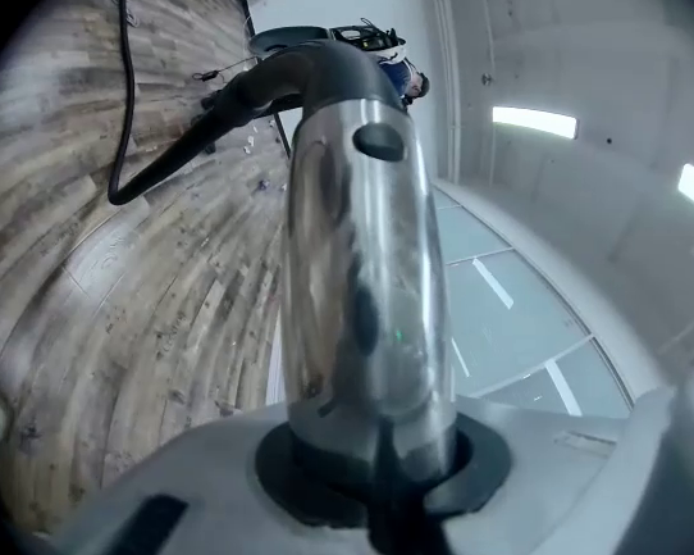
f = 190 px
Point 209,326 vs point 245,221, which is nearer the lens?
Answer: In the comparison between point 209,326 and point 245,221, the closer to the camera is point 209,326.
How much distance separates the camera from point 515,160?
Answer: Seen from the camera, point 515,160 lies at a depth of 212 centimeters.
Does this frame include the shiny chrome metal tube?
Answer: Yep.
